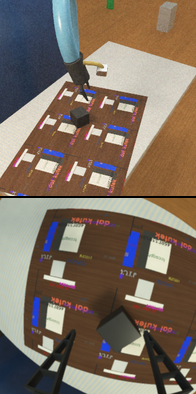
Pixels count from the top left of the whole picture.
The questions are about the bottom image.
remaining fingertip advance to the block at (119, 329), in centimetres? Estimated 6.6 cm.
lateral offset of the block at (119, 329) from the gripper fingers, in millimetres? Just about 15 mm to the right.
